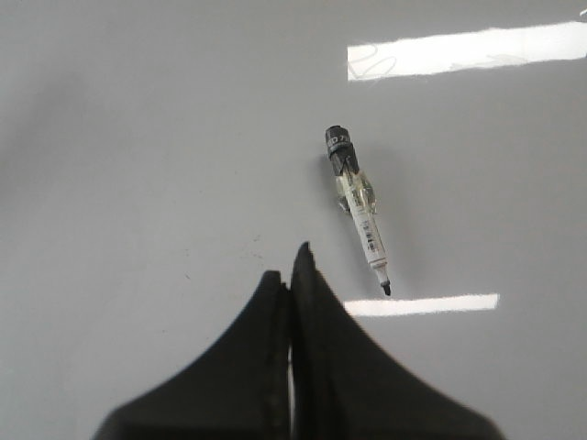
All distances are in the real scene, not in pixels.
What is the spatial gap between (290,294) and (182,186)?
282mm

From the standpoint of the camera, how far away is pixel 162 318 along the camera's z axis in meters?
0.35

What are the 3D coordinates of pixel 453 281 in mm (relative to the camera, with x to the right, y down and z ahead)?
(123, 64, 350)

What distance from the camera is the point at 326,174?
1.248 feet

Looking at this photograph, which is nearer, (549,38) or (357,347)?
(357,347)

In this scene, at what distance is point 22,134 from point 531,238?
440 millimetres

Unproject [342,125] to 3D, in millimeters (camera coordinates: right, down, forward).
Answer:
(42, -65, 393)

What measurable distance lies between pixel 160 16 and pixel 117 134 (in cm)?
12.6

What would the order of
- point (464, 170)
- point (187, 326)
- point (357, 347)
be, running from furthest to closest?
point (464, 170), point (187, 326), point (357, 347)

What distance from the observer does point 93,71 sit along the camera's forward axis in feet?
1.38

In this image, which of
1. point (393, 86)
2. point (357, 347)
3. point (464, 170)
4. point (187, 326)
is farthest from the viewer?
point (393, 86)

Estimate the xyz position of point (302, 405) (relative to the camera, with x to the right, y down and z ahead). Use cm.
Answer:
(0.2, 4.0, 8.8)

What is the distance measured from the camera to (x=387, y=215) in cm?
36.7

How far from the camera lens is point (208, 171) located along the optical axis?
38.6 cm

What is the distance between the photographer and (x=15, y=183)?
39.0 cm

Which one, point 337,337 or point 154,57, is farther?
point 154,57

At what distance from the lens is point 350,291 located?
0.35 metres

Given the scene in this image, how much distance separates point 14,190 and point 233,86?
208mm

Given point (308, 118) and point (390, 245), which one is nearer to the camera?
point (390, 245)

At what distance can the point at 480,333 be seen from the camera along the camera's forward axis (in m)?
0.34

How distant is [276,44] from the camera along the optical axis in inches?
16.50

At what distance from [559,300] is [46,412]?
39.3 cm

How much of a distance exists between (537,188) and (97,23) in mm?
423
